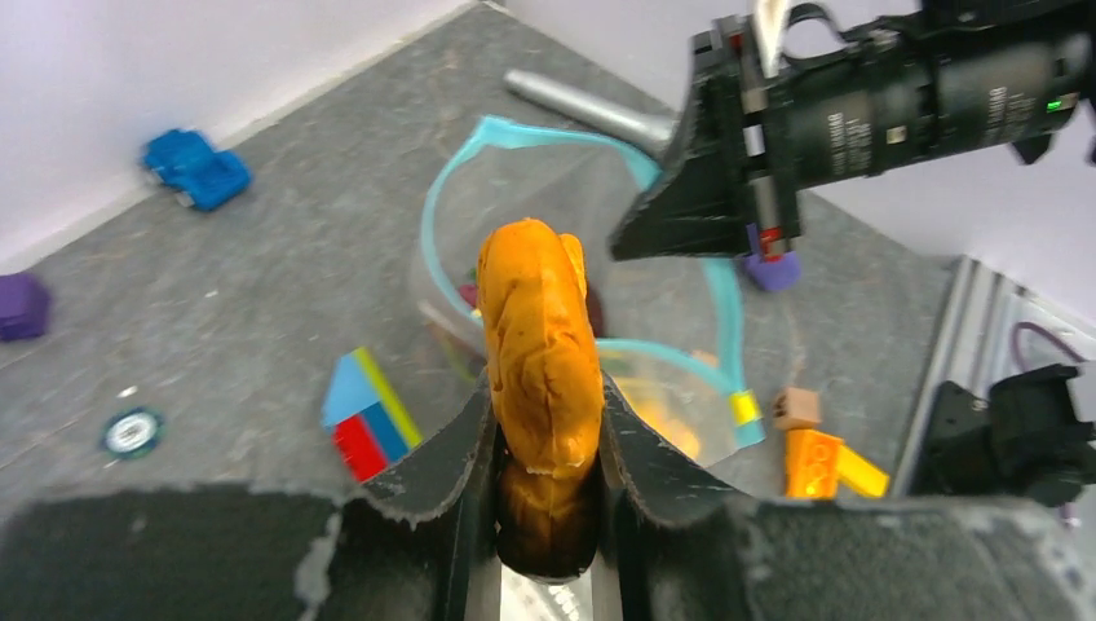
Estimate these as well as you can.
> Please, the length of the lumpy orange-yellow toy food @ <530, 272>? Reply in plain English.
It comes to about 0.064 m.
> How far should the jaws open to grab the lumpy orange-yellow toy food @ <530, 272>? Reply in plain English.
The lumpy orange-yellow toy food @ <530, 272>: about 0.019 m.
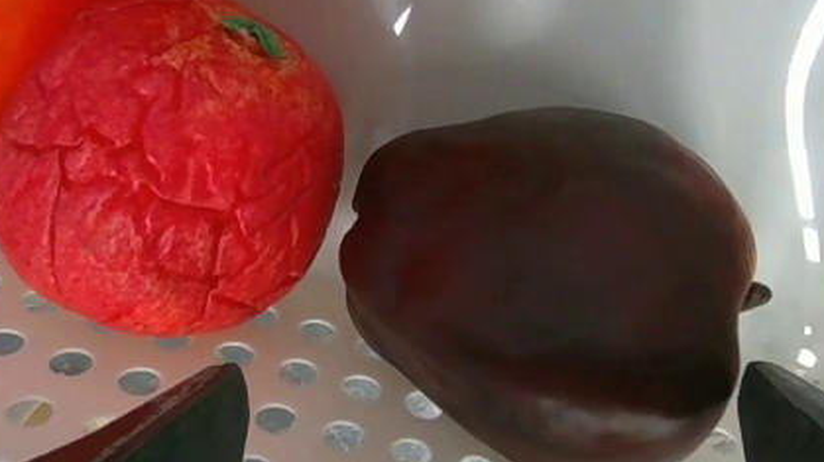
> How far should the jaws open to grab the maroon fruit @ <549, 246>? Reply in plain English.
The maroon fruit @ <549, 246>: about 0.075 m.
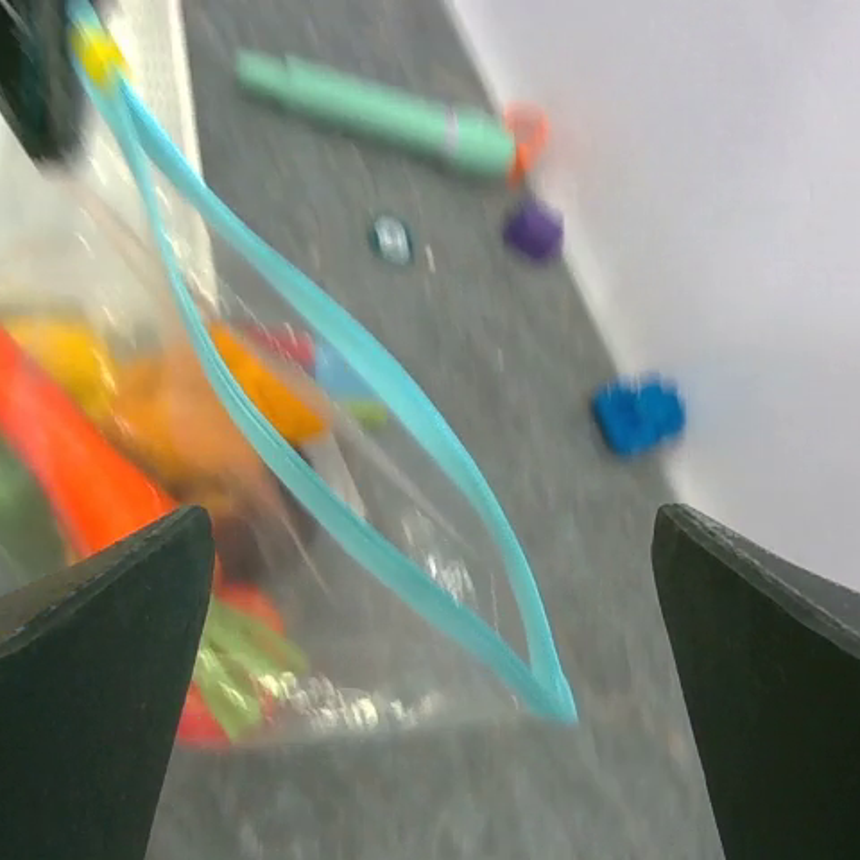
> How far should the jaws open to grab the blue block @ <636, 404>? Reply in plain English.
The blue block @ <636, 404>: about 0.059 m.
